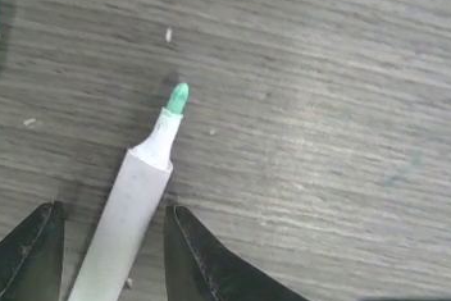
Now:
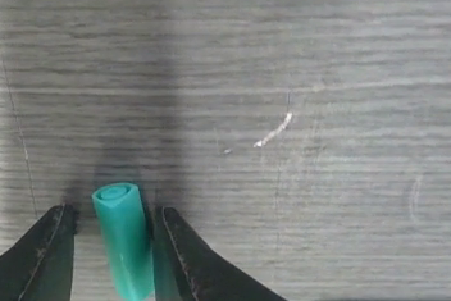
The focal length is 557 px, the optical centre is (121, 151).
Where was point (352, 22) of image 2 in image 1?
out of view
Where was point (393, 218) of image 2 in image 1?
out of view
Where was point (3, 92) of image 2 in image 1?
out of view
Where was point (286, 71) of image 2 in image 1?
out of view
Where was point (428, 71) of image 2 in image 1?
out of view
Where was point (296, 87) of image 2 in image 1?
out of view
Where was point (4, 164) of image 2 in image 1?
out of view
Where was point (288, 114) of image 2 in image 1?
out of view
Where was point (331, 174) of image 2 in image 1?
out of view
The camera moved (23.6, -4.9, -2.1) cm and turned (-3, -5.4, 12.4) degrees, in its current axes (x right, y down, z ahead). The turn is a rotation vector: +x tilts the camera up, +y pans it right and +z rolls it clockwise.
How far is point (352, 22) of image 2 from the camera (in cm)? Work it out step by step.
In image 1: out of view, so can't triangulate
Depth by eye: about 13.0 cm
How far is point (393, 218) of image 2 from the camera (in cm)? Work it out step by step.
In image 1: out of view, so can't triangulate
Depth by eye: about 14.8 cm
